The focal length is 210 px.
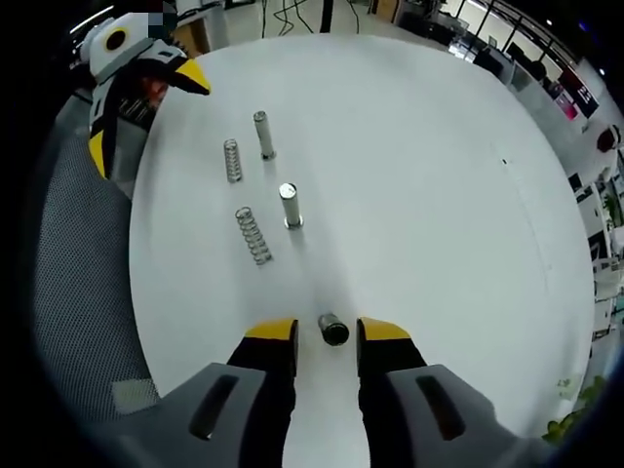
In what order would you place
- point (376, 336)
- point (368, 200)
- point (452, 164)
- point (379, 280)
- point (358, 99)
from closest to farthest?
point (376, 336) → point (379, 280) → point (368, 200) → point (452, 164) → point (358, 99)

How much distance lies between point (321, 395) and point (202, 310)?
130 mm

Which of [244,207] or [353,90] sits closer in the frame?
[244,207]

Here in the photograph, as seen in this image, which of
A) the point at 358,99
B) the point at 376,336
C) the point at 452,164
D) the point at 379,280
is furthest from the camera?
the point at 358,99

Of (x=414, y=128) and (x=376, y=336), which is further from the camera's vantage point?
(x=414, y=128)

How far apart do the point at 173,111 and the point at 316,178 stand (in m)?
0.29

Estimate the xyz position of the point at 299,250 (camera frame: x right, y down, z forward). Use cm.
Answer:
(-1.8, 1.7, 18.0)

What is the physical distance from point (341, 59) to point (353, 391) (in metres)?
0.51

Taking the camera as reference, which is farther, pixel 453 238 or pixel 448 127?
pixel 448 127

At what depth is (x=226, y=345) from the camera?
0.15 m

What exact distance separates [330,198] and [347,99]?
17.1 cm

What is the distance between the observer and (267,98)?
248 mm

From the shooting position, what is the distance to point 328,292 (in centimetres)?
16.9

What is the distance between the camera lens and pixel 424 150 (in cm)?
23.4

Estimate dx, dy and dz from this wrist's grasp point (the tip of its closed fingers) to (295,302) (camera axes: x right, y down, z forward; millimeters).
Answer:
(-25, -1, 39)

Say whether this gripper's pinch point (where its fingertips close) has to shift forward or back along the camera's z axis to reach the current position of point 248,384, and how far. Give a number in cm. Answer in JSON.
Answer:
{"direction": "back", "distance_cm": 7.4}

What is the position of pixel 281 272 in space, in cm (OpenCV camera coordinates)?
(-3.4, 3.6, 17.2)

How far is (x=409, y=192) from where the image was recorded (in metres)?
0.21

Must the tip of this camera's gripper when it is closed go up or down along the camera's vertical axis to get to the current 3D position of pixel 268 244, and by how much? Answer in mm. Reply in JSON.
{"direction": "up", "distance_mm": 49}

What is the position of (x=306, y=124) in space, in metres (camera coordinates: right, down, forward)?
(-0.017, -0.131, 0.232)

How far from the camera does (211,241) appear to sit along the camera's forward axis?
0.18 metres

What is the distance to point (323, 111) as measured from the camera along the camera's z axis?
0.24m

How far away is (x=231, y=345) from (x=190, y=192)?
0.16 meters

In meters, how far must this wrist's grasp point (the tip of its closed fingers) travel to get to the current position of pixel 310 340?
0.04

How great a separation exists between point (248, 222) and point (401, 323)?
0.17m

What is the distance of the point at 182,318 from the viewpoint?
0.491ft

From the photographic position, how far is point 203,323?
15.1 cm
